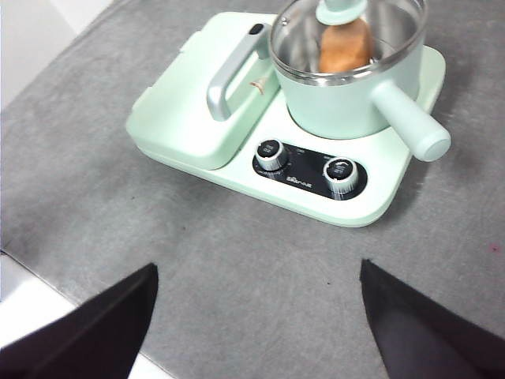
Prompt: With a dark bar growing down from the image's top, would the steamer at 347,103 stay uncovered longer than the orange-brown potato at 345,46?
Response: Yes.

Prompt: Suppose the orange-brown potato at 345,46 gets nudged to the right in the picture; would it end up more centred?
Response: No.

